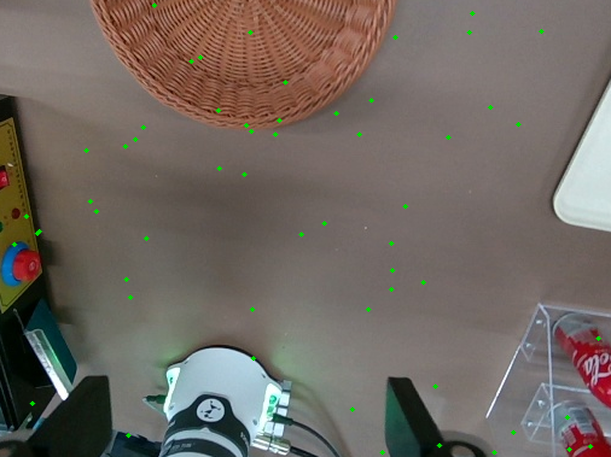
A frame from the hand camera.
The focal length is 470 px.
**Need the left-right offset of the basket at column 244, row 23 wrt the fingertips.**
For the basket at column 244, row 23: 0.030 m to the left.

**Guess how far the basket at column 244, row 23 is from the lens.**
I'd say 0.486 m.

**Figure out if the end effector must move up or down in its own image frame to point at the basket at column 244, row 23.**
Move up in the image.

